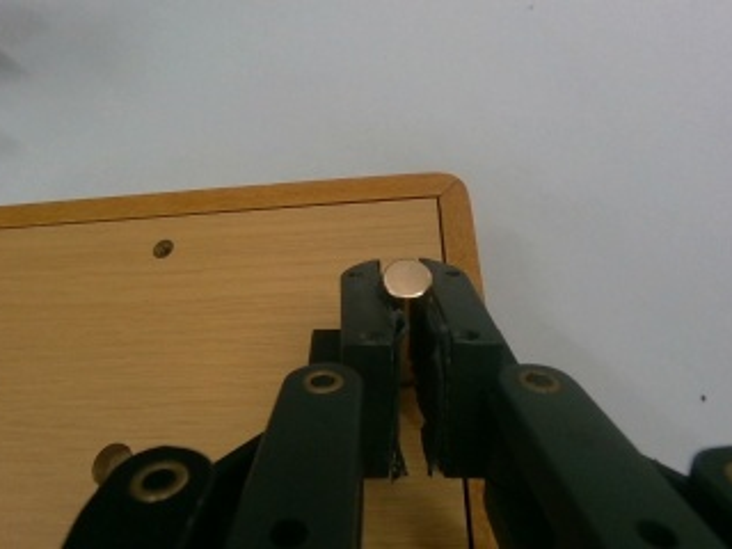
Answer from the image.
- Distance between the small round metal knob located at [406, 277] and point [170, 220] please
(Unit: cm) Round it. Leave out the unit.
= 12
- How far back from the small round metal knob located at [406, 277] is point [319, 138] along the optical axis, in cm? Round it. Leave out the unit.
= 12
- What's the distance to point [56, 129] from the camera position, in cm? Round it. Leave out the unit.
= 22
